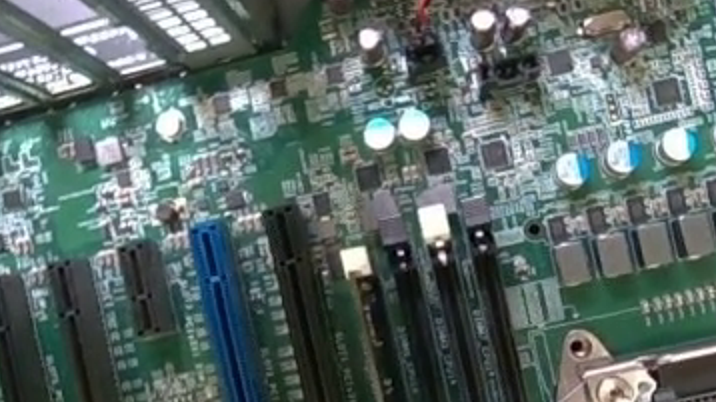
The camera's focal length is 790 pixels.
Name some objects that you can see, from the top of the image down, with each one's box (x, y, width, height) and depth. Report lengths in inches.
- cylindrical capacitor: [468, 8, 30, 42], 7.7 in
- cylindrical capacitor: [356, 26, 30, 42], 7.8 in
- cylindrical capacitor: [656, 126, 42, 42], 7.6 in
- cylindrical capacitor: [602, 140, 40, 40], 7.7 in
- cylindrical capacitor: [554, 152, 40, 40], 7.7 in

